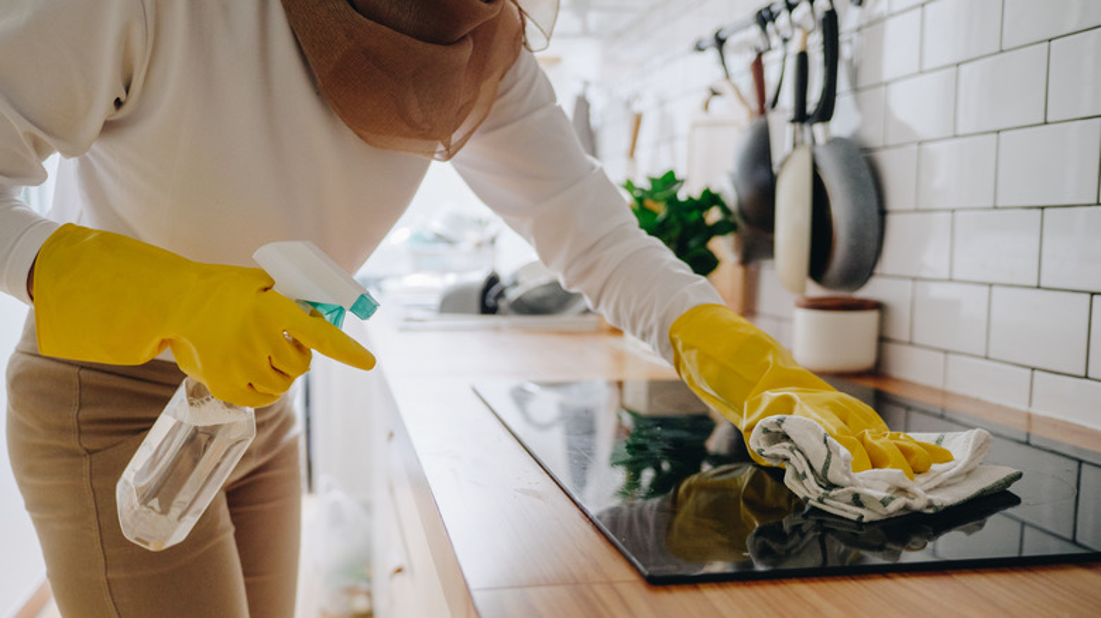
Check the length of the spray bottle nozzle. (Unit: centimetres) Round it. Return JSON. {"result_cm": 10}
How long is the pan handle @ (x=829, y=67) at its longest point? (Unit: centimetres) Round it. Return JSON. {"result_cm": 15}
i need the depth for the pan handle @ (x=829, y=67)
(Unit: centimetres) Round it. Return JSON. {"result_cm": 162}
